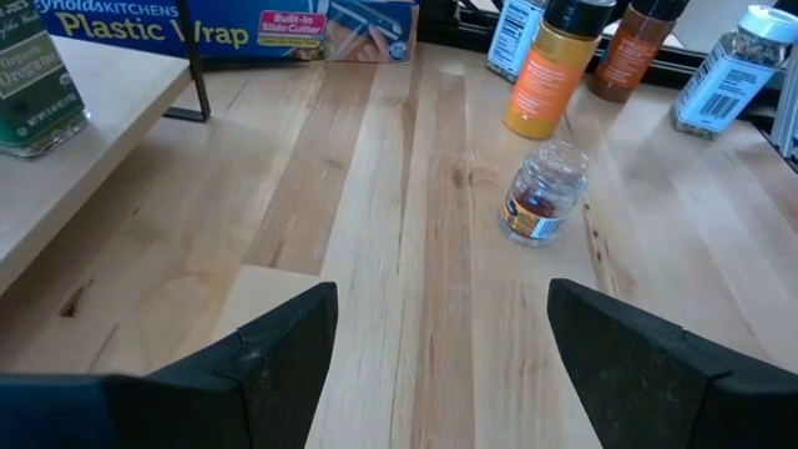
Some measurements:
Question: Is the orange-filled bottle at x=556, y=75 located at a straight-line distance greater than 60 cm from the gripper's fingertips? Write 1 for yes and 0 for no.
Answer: 0

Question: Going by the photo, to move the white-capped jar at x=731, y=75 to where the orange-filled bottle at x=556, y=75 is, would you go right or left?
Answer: left

